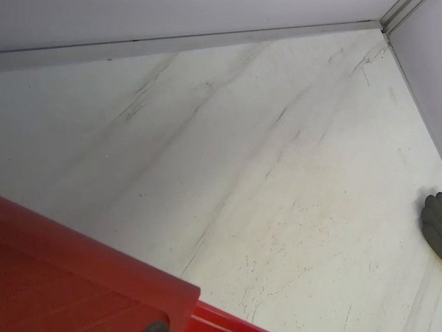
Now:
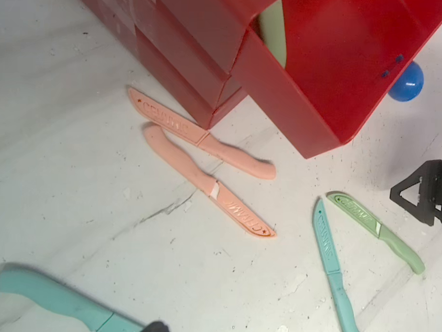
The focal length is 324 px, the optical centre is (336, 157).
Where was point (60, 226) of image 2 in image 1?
out of view
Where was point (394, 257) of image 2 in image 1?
out of view
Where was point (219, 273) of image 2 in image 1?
out of view
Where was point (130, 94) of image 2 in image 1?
out of view
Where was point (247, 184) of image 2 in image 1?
out of view
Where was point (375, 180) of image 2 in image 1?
out of view
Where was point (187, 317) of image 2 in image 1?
out of view
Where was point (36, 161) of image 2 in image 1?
out of view
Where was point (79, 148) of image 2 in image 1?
out of view
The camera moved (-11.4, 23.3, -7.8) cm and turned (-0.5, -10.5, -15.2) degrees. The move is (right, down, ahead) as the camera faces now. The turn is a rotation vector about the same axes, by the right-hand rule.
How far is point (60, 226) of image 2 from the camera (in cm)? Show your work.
Same point in image 1: out of view, so can't triangulate
Estimated depth ~ 28.8 cm
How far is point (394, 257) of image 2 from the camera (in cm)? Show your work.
Same point in image 1: out of view, so can't triangulate
Estimated depth ~ 44.0 cm
